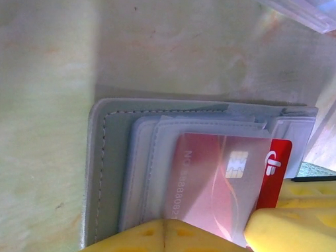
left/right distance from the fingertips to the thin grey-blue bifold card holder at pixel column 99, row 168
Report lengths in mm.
19 millimetres left

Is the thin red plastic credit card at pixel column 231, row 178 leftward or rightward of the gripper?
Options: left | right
right

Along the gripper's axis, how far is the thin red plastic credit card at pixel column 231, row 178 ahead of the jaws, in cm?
1.3 centimetres

